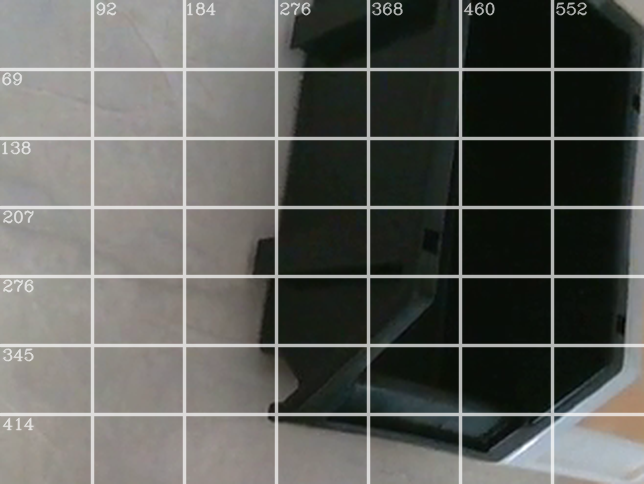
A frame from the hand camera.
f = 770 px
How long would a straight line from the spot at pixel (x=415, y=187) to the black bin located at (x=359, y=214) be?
around 2.7 centimetres
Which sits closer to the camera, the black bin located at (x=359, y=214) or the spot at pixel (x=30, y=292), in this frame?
the spot at pixel (x=30, y=292)
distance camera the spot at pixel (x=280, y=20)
around 30.3 centimetres
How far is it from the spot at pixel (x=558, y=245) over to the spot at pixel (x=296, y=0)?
around 13.7 centimetres
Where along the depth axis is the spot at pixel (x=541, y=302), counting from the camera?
around 29.2 centimetres
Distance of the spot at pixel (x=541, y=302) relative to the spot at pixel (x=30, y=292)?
around 18.1 centimetres
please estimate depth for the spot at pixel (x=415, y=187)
around 23.2 centimetres
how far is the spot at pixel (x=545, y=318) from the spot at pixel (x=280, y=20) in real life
around 14.9 centimetres
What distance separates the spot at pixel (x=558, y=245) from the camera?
around 29.8 centimetres
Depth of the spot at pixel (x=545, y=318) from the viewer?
around 28.8 centimetres
